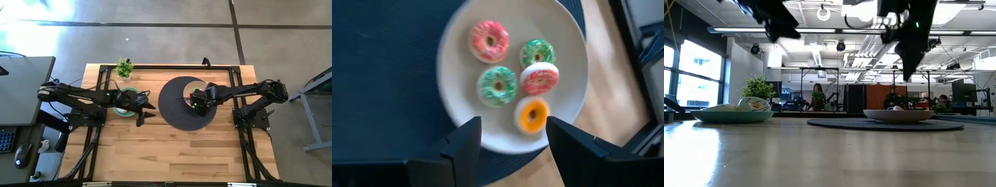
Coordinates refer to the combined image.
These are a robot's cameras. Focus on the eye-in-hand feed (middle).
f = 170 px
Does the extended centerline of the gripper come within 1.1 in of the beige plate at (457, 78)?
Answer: No.
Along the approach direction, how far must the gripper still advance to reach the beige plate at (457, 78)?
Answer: I'd say 9.6 cm.
